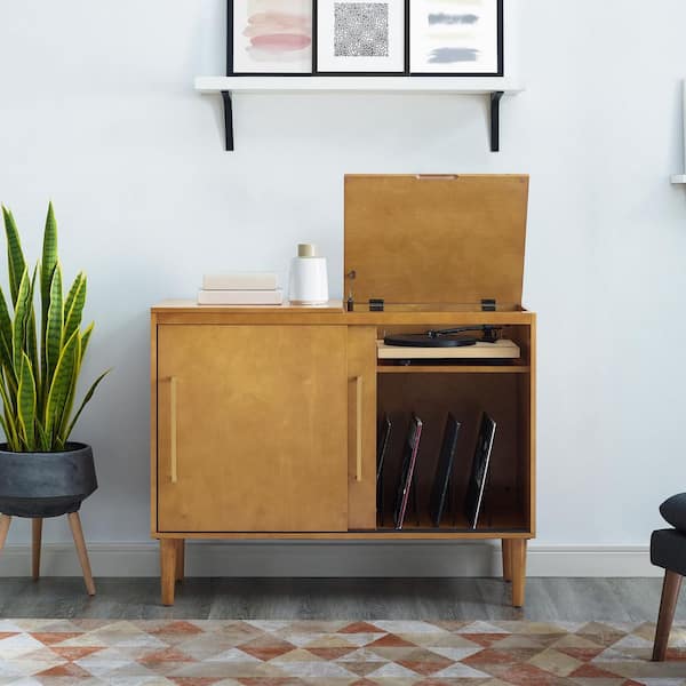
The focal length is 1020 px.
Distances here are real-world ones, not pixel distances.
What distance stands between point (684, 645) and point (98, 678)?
1550 millimetres

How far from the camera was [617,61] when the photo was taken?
11.0ft

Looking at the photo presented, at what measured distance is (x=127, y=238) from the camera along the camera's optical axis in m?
3.38

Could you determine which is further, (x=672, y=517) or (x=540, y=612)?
(x=540, y=612)

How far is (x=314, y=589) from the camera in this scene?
10.8 feet

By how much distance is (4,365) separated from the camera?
313 centimetres

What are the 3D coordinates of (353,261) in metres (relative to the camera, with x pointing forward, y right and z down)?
(3.17, 0.03, -0.25)

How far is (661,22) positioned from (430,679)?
7.23 ft

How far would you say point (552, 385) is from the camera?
135 inches

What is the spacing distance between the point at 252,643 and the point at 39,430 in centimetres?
92

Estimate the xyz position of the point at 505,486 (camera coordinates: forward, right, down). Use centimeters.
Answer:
(333, 53, 47)

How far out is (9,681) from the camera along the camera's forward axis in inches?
100

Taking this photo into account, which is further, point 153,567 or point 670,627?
point 153,567

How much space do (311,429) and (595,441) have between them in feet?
3.39

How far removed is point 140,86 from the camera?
11.0ft

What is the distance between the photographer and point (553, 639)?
284 cm

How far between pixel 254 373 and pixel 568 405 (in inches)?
43.7

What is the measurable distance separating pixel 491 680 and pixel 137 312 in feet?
5.40

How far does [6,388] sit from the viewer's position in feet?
10.8

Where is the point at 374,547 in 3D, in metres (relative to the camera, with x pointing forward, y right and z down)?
(3.43, 0.11, 0.68)

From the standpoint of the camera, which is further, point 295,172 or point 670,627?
point 295,172
